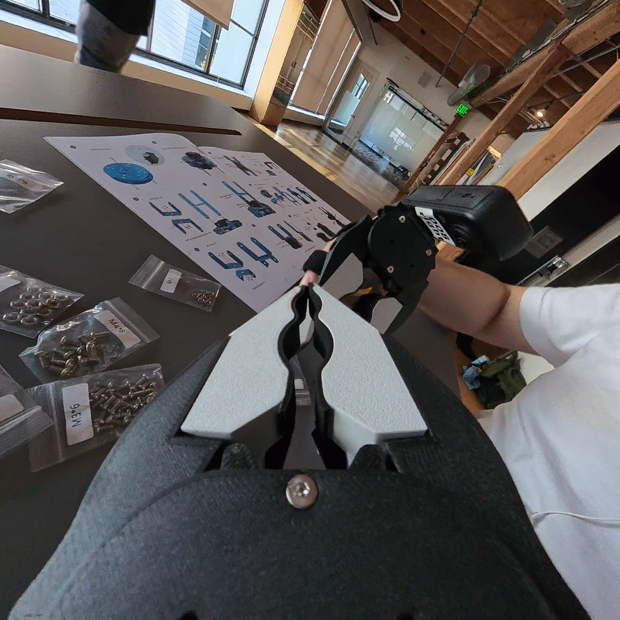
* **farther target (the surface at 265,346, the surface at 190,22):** The surface at 190,22.
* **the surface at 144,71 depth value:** 3.21 meters.
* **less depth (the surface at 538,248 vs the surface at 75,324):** The surface at 75,324.
